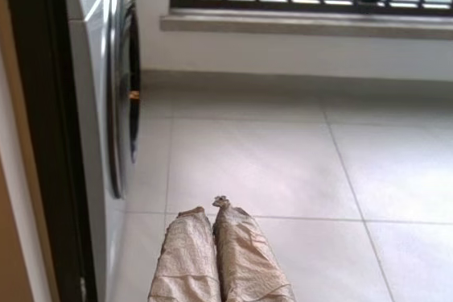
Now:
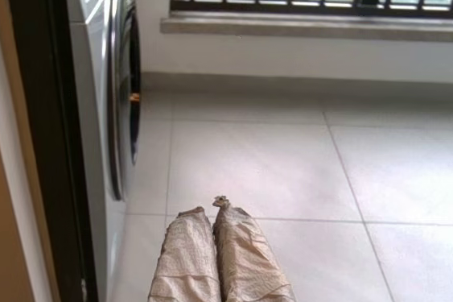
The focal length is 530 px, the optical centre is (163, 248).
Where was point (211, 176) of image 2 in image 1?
[211, 174]
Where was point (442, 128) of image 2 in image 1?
[442, 126]
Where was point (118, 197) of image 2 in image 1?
[117, 196]
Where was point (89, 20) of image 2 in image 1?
[89, 17]
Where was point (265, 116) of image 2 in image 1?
[265, 114]
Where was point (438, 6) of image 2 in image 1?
[439, 3]
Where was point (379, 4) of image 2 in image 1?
[379, 2]
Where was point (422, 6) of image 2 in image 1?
[423, 3]
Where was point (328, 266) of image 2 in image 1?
[328, 265]
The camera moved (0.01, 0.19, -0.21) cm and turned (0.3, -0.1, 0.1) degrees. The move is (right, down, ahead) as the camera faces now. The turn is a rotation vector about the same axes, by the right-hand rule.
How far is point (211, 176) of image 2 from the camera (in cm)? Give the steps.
Same point in image 1: (211, 174)
Lens distortion: small
Without the rotation = (211, 174) rotated by (-0.3, 0.1, -0.1) degrees = (212, 177)
Disparity in x = 212 - 211 = 1 px, too small to triangulate
Depth by eye ≈ 166.5 cm
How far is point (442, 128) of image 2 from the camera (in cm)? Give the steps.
Same point in image 1: (442, 126)
Lens distortion: small
Without the rotation = (442, 126) rotated by (-0.3, 0.1, -0.1) degrees = (443, 128)
Disparity in x = 443 - 442 = 1 px, too small to triangulate
Depth by eye ≈ 186.1 cm
